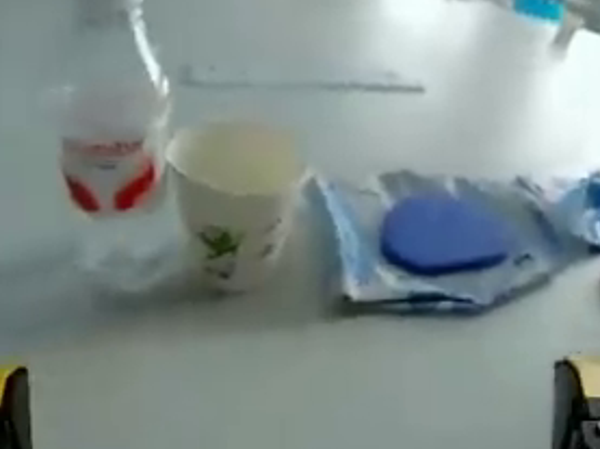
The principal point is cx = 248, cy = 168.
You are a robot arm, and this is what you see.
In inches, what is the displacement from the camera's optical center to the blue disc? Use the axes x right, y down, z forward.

(4.5, 1.7, 12.3)

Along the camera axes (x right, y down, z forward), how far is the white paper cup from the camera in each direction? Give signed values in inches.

(-0.9, 0.0, 10.2)

